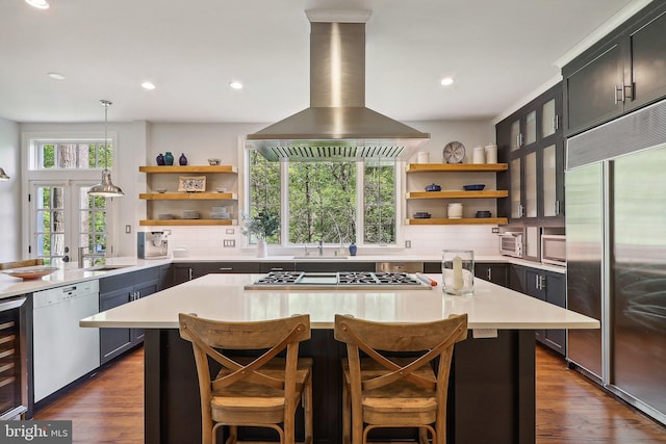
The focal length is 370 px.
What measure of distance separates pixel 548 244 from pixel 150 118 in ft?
16.3

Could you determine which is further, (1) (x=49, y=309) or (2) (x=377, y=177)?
(2) (x=377, y=177)

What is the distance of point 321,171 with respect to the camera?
17.0ft

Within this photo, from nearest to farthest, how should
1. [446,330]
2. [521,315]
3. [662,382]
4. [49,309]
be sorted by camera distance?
1. [446,330]
2. [521,315]
3. [662,382]
4. [49,309]

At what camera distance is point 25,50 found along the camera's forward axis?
300 centimetres

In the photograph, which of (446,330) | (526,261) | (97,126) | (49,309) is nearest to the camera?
(446,330)

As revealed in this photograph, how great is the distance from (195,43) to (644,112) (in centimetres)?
315

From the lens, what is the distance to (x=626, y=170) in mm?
2523

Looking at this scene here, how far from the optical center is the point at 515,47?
2990mm

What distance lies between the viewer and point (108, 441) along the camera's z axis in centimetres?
224

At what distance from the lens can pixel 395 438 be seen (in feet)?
6.31

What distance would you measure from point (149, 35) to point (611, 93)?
3.37m

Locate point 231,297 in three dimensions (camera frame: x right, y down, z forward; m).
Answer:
(-0.54, 0.41, 2.01)

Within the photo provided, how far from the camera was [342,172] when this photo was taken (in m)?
5.18

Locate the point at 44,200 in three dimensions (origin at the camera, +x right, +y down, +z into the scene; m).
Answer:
(-3.95, -0.30, 5.13)

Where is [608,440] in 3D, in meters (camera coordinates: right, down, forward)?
(1.63, 1.29, 2.22)

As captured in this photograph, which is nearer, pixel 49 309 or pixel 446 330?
pixel 446 330

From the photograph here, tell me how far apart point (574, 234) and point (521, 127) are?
1.72 m

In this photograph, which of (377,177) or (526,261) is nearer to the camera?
(526,261)

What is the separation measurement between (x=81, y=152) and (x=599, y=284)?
611 centimetres

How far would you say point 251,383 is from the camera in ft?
5.08

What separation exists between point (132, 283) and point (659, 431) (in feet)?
14.1

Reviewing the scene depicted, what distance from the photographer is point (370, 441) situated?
1.90 metres
